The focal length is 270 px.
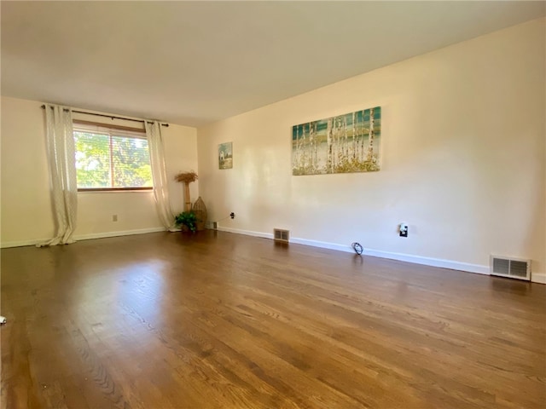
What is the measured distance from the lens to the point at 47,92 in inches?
147

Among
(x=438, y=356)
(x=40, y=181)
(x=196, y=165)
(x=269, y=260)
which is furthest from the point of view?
(x=196, y=165)

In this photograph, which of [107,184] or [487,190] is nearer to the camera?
[487,190]

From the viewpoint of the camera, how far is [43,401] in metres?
1.02

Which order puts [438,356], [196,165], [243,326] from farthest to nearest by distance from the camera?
1. [196,165]
2. [243,326]
3. [438,356]

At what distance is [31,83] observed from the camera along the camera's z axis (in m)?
3.41

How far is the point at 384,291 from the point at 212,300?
4.45 ft

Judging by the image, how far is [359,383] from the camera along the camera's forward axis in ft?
3.68

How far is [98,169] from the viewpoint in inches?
188

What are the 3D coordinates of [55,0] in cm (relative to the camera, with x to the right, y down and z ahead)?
(-156, -147, 192)

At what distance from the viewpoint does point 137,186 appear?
207 inches

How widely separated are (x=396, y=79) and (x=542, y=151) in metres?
1.51

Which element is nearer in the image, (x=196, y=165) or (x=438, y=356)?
(x=438, y=356)

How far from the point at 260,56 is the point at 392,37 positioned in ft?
4.17

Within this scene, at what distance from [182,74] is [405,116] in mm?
2625

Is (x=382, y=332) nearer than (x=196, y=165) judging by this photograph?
Yes

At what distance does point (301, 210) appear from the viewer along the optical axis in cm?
407

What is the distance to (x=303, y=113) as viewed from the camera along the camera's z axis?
3953 mm

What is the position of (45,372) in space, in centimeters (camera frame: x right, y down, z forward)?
(-101, 75, 119)

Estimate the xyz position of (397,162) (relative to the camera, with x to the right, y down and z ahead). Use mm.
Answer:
(1426, -482, 3041)

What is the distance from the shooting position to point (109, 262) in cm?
311

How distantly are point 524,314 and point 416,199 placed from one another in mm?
1425

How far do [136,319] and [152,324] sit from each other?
0.50ft
